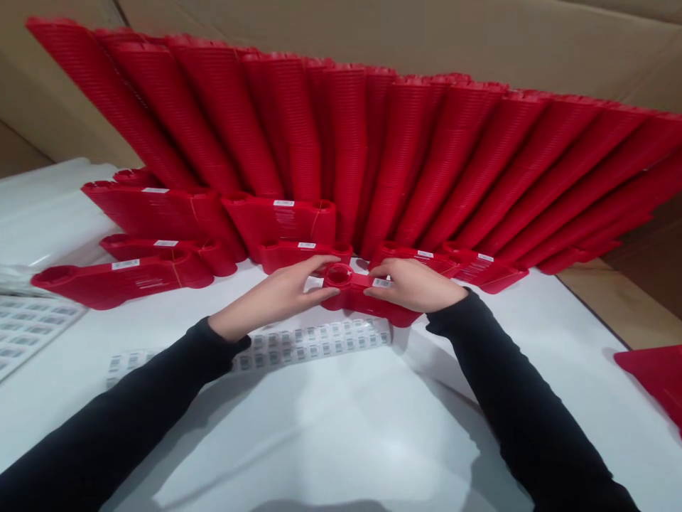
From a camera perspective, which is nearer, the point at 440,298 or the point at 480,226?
the point at 440,298

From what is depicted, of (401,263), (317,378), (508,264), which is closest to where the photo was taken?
(401,263)

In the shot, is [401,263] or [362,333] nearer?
[401,263]

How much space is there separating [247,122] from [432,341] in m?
0.434

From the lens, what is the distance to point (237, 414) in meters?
0.248

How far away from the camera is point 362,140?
10.42 inches

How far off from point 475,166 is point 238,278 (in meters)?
0.421

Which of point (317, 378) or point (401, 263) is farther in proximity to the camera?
point (317, 378)

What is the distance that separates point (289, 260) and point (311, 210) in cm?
12.1

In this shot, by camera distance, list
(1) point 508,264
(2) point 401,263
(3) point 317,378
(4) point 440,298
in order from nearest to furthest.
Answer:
(4) point 440,298 < (2) point 401,263 < (3) point 317,378 < (1) point 508,264

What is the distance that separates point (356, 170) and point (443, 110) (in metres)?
0.124

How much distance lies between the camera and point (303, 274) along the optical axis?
0.823ft

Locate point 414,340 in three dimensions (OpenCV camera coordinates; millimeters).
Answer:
(108, 163, 319)

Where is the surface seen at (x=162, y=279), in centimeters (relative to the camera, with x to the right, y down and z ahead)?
(-25.6, 4.4, 34.3)

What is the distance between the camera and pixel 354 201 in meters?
0.339

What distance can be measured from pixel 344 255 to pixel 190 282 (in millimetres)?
245

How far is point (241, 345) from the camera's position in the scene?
0.746 ft

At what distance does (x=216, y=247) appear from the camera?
352 millimetres

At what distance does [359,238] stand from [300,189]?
16.1 cm

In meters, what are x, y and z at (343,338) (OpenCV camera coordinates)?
(0.004, 0.145, 0.298)

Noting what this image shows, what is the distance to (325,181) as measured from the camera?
1.056 ft

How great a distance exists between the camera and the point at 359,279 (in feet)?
0.942

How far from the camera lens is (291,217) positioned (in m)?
0.329
